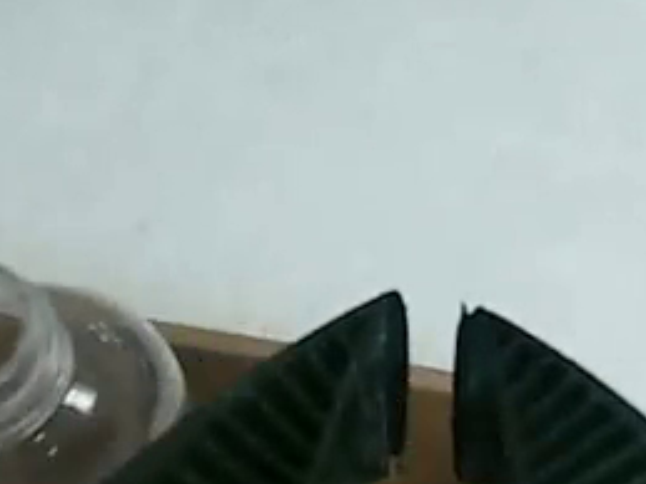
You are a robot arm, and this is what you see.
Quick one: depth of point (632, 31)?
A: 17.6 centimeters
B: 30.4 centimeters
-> B
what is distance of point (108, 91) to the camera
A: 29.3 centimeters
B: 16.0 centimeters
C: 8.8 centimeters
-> A
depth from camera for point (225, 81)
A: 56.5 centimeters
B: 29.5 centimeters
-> B
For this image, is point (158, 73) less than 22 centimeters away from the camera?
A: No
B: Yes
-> A
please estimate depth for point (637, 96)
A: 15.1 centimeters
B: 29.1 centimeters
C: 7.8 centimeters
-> B
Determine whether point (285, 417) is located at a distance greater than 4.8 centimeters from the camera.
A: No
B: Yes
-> B
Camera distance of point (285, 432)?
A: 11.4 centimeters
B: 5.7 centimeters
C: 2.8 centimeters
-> A
